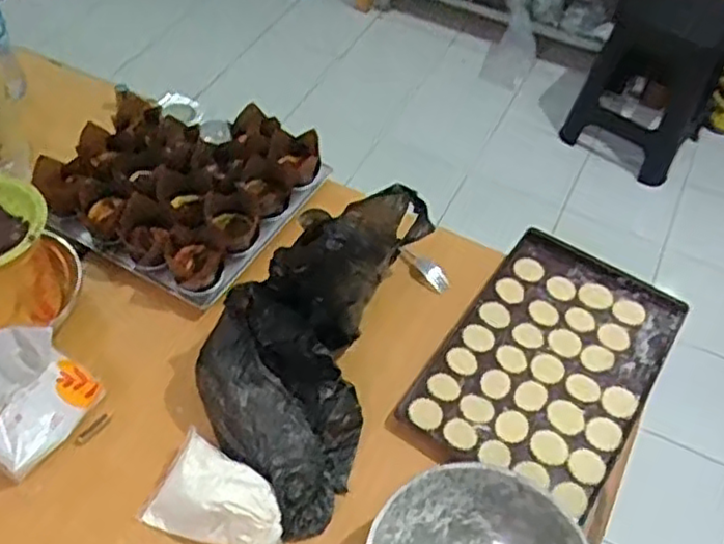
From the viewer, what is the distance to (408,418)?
0.85 metres

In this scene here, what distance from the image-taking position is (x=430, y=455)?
33.01 inches

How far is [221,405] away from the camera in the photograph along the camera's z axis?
0.79 metres

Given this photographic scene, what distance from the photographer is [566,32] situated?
7.428ft

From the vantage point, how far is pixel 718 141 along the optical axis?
2412 mm

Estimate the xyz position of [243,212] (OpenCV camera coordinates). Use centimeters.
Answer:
(-15.5, -7.8, 94.4)

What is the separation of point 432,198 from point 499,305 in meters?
1.77

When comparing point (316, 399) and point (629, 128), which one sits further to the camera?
point (629, 128)

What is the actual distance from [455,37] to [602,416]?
1.73 metres

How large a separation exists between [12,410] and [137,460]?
0.462 ft

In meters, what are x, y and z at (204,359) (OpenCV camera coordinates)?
(-0.174, 0.097, 0.804)

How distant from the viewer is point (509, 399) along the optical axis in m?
0.88

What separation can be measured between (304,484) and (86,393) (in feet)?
0.87

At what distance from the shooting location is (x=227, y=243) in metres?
0.93

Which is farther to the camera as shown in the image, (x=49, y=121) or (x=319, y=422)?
(x=49, y=121)

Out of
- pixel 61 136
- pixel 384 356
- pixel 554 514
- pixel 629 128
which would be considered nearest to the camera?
pixel 554 514

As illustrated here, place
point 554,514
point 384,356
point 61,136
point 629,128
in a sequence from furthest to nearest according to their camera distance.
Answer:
1. point 629,128
2. point 61,136
3. point 384,356
4. point 554,514

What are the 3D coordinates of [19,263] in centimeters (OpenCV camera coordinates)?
(-38.4, -1.0, 81.1)

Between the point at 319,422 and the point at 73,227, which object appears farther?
the point at 73,227

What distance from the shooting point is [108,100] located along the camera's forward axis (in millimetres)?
1106

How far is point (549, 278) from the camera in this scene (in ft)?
3.29

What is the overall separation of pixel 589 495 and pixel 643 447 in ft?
3.19

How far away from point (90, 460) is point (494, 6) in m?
1.89
